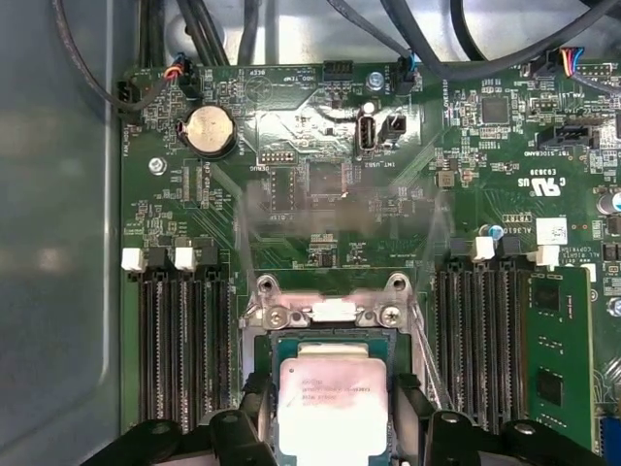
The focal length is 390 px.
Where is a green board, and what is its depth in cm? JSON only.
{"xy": [342, 217], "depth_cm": 16.4}
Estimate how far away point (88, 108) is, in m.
0.147
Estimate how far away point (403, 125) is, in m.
0.159
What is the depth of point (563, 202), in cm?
16.3
